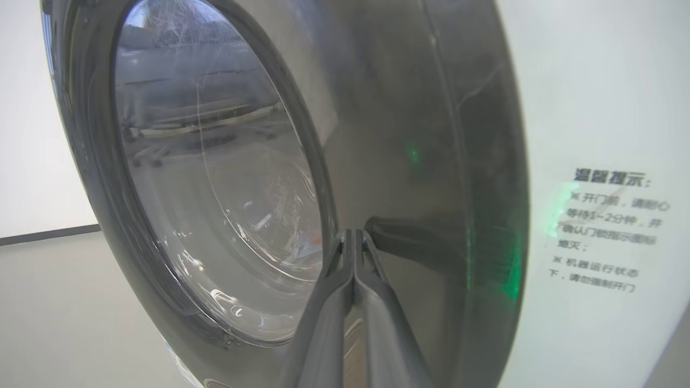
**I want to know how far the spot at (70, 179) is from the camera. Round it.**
It's roughly 1.19 m from the lens.

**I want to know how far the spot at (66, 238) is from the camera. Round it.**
It's roughly 1.20 m from the lens.

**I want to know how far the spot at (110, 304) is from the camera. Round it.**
It's roughly 0.74 m from the lens.

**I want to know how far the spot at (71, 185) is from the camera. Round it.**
It's roughly 1.20 m from the lens.

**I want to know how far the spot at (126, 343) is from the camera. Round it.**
It's roughly 0.61 m from the lens.

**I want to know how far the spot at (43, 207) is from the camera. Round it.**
It's roughly 1.20 m from the lens.

